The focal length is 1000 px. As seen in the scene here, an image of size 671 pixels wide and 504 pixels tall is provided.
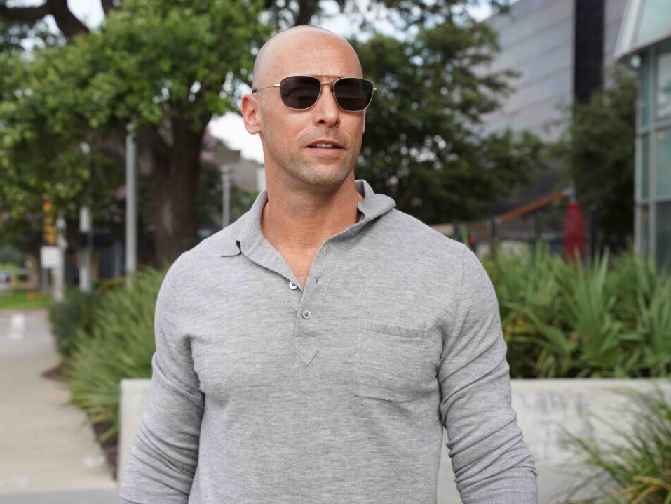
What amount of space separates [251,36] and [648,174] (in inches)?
332

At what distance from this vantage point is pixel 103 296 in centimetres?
1320

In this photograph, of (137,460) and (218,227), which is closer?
(137,460)

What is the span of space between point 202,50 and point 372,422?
9445 millimetres

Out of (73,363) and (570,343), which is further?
(73,363)

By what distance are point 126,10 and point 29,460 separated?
571 centimetres

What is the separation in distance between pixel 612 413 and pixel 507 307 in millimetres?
1197

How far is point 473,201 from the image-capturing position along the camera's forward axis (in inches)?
1083

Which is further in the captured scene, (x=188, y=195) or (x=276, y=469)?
(x=188, y=195)

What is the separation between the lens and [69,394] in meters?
11.5

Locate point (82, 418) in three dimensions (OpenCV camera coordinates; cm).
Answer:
(-259, 170, 1011)

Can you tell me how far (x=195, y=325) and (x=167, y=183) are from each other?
12.1 m

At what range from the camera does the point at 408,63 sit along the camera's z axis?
2051 centimetres

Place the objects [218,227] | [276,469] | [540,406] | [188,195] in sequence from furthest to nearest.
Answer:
[218,227] → [188,195] → [540,406] → [276,469]

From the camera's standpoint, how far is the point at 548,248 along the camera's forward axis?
898 cm

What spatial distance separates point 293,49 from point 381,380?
66 centimetres

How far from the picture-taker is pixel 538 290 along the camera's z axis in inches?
299

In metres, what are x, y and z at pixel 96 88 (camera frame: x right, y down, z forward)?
(-2.61, -1.78, 10.77)

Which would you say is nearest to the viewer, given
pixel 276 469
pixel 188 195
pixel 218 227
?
pixel 276 469

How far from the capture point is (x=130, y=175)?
14.6 metres

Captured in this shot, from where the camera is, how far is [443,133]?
27009 millimetres

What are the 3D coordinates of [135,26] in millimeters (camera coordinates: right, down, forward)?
(-2167, -2444, 10732)

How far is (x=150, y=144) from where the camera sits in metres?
13.7
